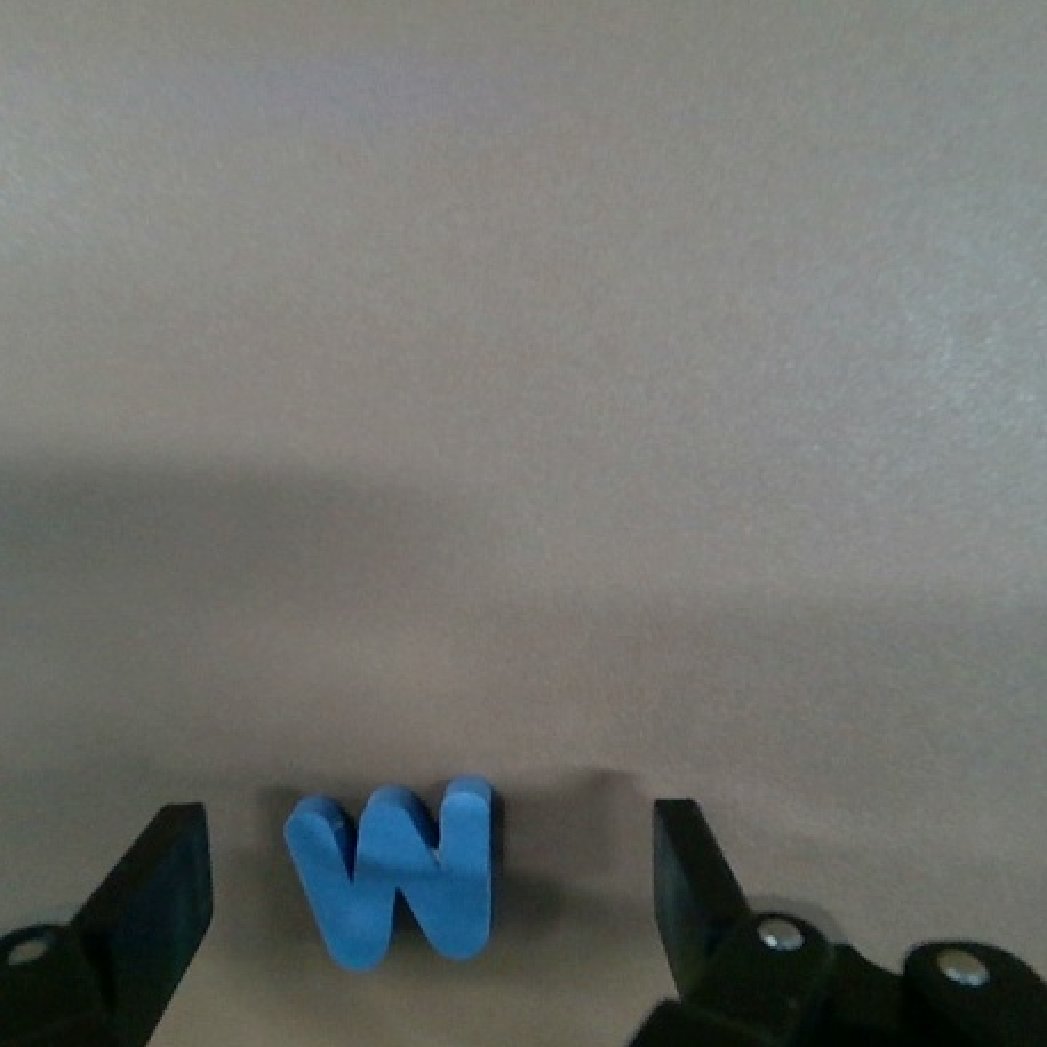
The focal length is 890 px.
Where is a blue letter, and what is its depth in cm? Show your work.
Pixel: (442, 869)
Edges: (305, 887), (493, 864)
Span in pixels = sqrt((493 - 305)^2 + (887 - 864)^2) = 189 px
Real span ≈ 3.6 cm
Depth = focal length * real span / span in pixels = 890 * 3.6 / 189 = 17.0 cm
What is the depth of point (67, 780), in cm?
17.8
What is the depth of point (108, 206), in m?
0.17
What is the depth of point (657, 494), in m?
0.16
